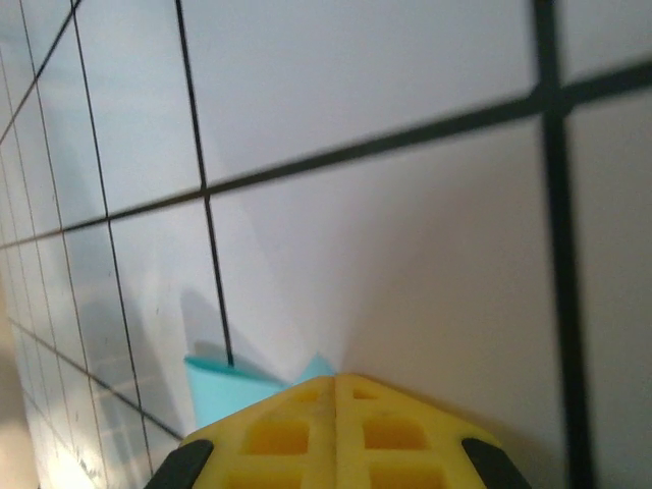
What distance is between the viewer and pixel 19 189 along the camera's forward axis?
357 millimetres

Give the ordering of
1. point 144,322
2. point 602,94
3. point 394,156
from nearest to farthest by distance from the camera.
1. point 602,94
2. point 394,156
3. point 144,322

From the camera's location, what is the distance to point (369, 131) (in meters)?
0.08

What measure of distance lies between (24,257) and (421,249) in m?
0.45

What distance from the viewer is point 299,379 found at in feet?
0.35

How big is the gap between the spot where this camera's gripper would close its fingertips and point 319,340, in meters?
0.01

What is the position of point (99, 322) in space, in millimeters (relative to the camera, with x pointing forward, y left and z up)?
(236, 134, -44)

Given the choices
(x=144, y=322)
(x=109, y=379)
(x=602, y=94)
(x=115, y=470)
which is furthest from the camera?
(x=115, y=470)

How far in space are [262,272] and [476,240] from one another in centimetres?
6.2

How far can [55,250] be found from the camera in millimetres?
291

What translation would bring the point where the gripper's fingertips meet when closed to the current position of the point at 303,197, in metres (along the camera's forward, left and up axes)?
(0.003, 0.007, 0.047)

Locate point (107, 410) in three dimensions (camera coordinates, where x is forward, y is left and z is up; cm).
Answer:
(25.4, 13.9, -10.3)

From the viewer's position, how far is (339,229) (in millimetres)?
89

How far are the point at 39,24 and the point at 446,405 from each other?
0.30 meters

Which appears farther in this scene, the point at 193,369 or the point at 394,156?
the point at 193,369

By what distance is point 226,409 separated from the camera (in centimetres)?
13.3

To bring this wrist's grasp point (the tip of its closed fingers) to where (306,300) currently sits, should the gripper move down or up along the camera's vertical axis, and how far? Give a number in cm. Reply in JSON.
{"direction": "up", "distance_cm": 2.2}

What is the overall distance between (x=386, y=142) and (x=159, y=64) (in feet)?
0.33

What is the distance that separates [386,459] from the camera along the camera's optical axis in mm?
59

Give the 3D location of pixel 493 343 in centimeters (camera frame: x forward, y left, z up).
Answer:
(6.8, -2.8, -1.6)

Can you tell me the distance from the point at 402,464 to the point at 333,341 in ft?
0.13

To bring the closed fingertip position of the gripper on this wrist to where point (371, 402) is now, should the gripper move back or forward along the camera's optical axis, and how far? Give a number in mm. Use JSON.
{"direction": "back", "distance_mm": 18}

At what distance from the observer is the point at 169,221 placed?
0.15 metres

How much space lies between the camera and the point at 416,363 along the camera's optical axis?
0.261ft

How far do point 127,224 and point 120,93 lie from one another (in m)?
0.06

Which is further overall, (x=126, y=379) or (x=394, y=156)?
(x=126, y=379)

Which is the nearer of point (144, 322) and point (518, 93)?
point (518, 93)
